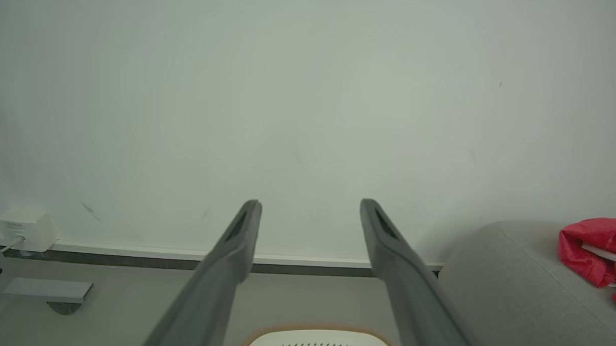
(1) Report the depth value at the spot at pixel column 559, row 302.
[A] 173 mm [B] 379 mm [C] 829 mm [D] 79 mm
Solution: [B]
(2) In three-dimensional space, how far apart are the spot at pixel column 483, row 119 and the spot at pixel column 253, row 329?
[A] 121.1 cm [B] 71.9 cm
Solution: [B]
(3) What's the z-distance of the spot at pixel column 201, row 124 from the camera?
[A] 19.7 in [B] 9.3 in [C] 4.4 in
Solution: [A]
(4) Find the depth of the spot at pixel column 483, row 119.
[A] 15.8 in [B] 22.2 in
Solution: [B]
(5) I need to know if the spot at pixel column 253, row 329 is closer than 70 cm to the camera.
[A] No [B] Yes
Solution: [B]
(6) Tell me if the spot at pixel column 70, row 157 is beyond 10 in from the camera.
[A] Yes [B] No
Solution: [A]
